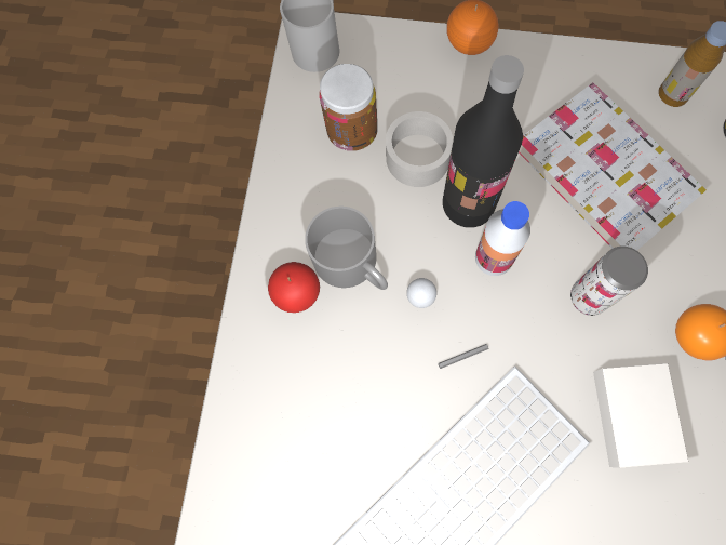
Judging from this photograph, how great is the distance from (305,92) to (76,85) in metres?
1.23

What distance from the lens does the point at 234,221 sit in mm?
1650

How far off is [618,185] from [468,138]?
0.973ft

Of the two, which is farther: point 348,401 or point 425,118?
point 425,118

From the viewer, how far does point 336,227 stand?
802mm

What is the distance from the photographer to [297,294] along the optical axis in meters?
0.73

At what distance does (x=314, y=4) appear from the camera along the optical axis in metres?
0.86

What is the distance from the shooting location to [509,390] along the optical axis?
720mm

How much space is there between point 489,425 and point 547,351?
0.13 metres

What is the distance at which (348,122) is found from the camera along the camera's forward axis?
0.77 meters

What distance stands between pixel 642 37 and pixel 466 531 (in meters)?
1.69

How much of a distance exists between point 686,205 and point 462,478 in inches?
18.86

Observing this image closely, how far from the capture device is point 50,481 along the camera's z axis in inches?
57.92

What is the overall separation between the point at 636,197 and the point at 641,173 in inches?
1.50

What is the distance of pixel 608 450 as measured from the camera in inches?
27.53

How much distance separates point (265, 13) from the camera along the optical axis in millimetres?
1856

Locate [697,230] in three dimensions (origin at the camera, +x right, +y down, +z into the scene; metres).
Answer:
(0.472, -0.059, 0.786)

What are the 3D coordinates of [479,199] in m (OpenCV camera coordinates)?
(0.145, -0.091, 0.715)

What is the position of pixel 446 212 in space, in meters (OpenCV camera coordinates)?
(0.117, -0.084, 0.805)
